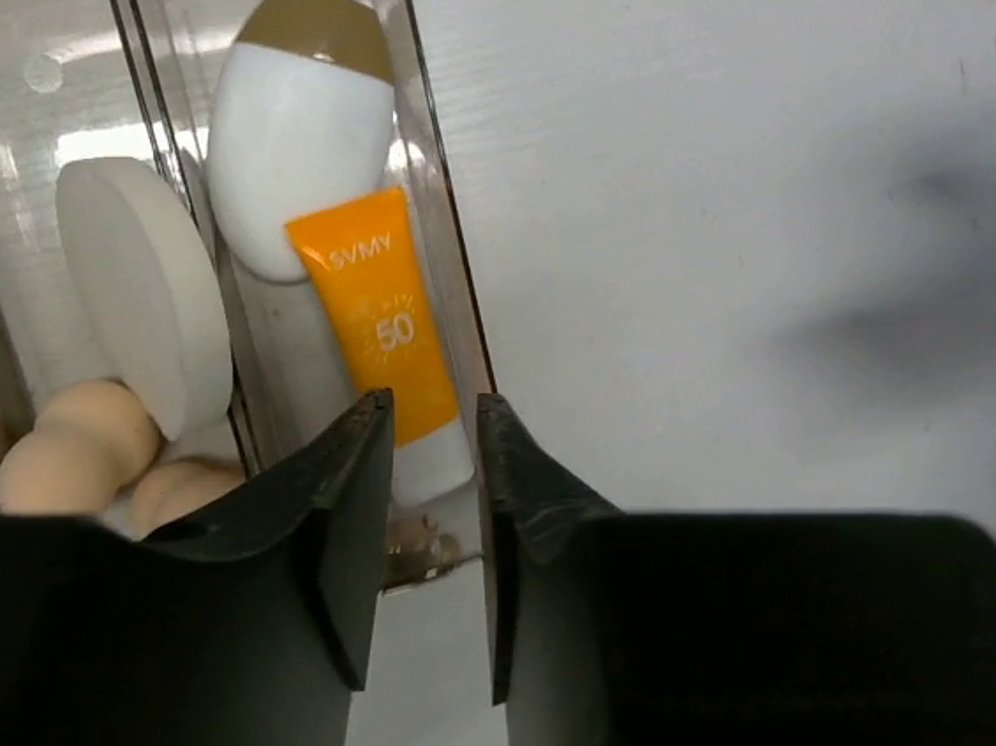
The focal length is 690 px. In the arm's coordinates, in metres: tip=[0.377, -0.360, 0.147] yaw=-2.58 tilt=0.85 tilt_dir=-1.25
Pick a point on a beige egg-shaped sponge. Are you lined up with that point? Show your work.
Beige egg-shaped sponge: at (104, 410)
Spot straight below the gripper: (370, 358)
Offset right in the picture ≈ -0.088 m
Offset up in the picture ≈ -0.014 m
Picture right, in the arm's axes = (cos(yaw), sin(yaw)) = (cos(-2.58), sin(-2.58)) = (-0.846, -0.533)
Picture up, in the arm's axes = (-sin(yaw), cos(yaw)) = (0.533, -0.846)
Move = offset right · picture right + offset up · picture up = -0.088 · (-0.846, -0.533) + (-0.014) · (0.533, -0.846) = (0.067, 0.059) m
Goal = tip + move = (0.377, -0.360) + (0.067, 0.059) = (0.444, -0.301) m
Distance to move = √(0.067² + 0.059²) = 0.089 m
Lined up (within 0.02 m)? 0.089 ≥ 0.02, so no
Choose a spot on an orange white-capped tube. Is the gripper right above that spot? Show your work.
Orange white-capped tube: at (355, 247)
Spot straight below the gripper: (370, 358)
Offset right in the picture ≈ -0.006 m
Offset up in the picture ≈ 0.039 m
Picture right, in the arm's axes = (cos(yaw), sin(yaw)) = (cos(-2.58), sin(-2.58)) = (-0.846, -0.533)
Picture up, in the arm's axes = (-sin(yaw), cos(yaw)) = (0.533, -0.846)
Move = offset right · picture right + offset up · picture up = -0.006 · (-0.846, -0.533) + 0.039 · (0.533, -0.846) = (0.026, -0.030) m
Goal = tip + move = (0.377, -0.360) + (0.026, -0.030) = (0.403, -0.390) m
Distance to move = √(0.026² + (-0.030)²) = 0.040 m
Lined up (within 0.02 m)? 0.040 ≥ 0.02, so no
